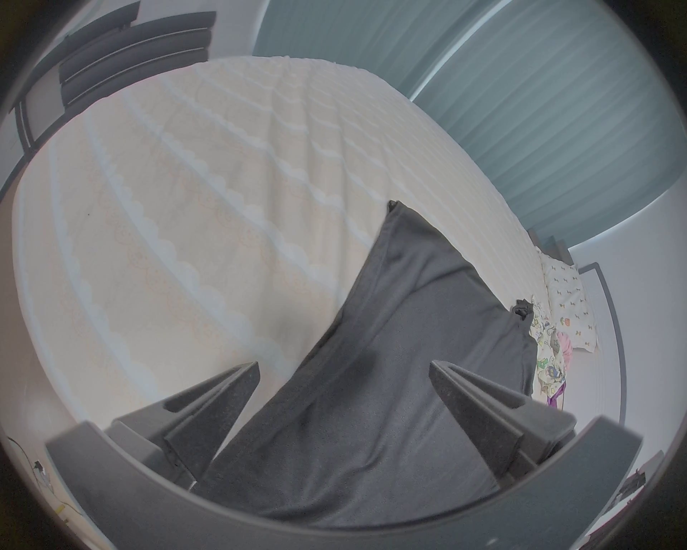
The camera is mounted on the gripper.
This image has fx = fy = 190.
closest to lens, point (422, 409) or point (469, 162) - point (422, 409)
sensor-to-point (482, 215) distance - 467 mm
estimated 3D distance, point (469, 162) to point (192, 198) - 1085 mm
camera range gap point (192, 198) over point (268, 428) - 34 mm
